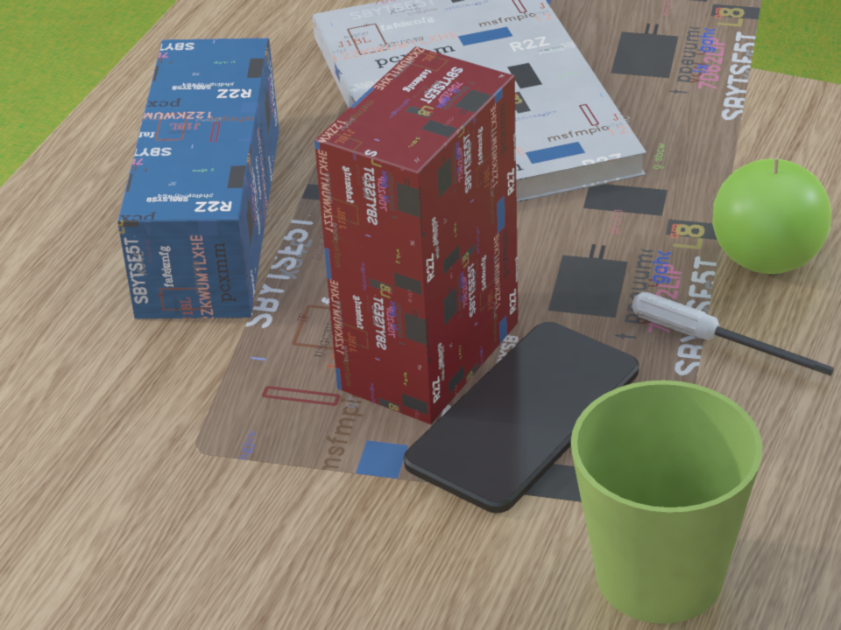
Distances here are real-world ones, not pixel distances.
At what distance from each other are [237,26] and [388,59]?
0.137 metres

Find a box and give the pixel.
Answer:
(420, 231)

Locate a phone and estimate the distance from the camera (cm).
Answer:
(518, 416), 111.2 cm

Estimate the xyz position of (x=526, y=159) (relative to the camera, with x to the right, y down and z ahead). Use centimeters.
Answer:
(6.7, -9.9, 128.0)

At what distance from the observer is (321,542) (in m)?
1.058

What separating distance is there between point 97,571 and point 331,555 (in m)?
0.122

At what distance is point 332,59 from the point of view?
1.384m

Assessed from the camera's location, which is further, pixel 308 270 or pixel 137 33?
pixel 137 33

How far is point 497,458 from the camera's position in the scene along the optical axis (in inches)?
42.85

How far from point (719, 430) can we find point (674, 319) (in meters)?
0.174

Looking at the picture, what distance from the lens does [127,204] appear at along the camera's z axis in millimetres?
1167

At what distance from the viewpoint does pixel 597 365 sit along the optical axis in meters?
1.142

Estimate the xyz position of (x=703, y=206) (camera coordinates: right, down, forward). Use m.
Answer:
(0.177, -0.068, 1.265)

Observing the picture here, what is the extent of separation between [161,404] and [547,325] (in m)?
0.227

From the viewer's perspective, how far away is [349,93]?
1348 millimetres

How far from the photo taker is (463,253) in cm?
108.8

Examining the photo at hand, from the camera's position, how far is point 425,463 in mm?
1088

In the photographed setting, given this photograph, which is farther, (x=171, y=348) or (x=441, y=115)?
(x=171, y=348)

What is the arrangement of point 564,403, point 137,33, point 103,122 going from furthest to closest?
point 137,33 → point 103,122 → point 564,403
